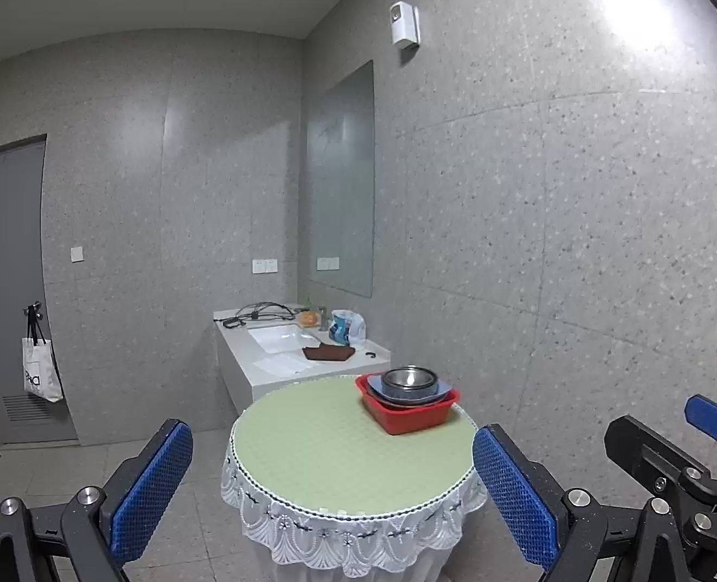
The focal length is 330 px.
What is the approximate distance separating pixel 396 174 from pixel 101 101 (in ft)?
6.425

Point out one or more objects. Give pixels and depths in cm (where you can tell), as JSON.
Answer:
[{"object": "white sink counter", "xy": [297, 352], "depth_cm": 146.8}, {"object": "red plastic tub", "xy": [408, 414], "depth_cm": 69.3}, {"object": "grey door", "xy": [4, 296]}, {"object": "round table", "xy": [330, 452], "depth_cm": 64.1}, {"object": "steel bowl", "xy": [408, 380], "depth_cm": 80.2}]

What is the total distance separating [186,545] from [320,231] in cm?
187.2

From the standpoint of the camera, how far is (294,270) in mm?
2306

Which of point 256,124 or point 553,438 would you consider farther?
point 256,124

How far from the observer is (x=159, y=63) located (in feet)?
5.104

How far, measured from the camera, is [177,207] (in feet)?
6.006

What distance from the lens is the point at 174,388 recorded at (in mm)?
1955

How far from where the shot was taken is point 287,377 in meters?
1.192

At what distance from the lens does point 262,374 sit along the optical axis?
1.211 meters

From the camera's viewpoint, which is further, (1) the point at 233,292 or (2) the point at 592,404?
(1) the point at 233,292

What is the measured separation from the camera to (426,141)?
1.127m

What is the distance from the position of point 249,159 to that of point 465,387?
74.51 inches

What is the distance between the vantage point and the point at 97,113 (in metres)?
1.419

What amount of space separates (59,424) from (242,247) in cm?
192.0

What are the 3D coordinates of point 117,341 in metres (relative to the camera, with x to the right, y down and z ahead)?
(-1.550, 0.294, 1.719)

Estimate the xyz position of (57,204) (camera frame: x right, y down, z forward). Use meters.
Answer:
(-1.842, -0.614, 1.390)
